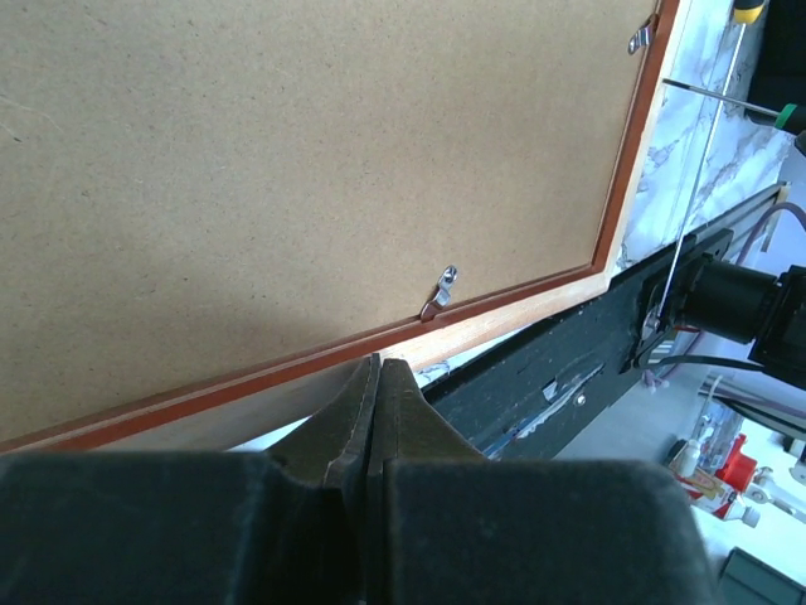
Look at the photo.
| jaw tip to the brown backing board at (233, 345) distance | 5 centimetres |
